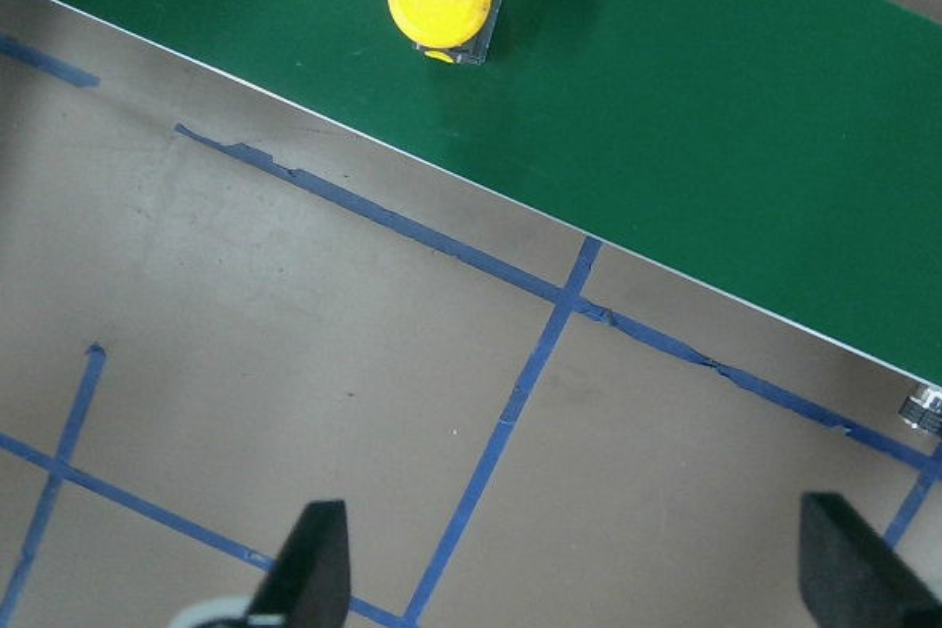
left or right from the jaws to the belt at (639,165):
right
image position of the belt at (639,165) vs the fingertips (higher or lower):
higher
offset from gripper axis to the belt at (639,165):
right: 4.6 cm / up: 7.4 cm
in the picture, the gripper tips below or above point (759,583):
above
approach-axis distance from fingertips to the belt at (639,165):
19.7 cm
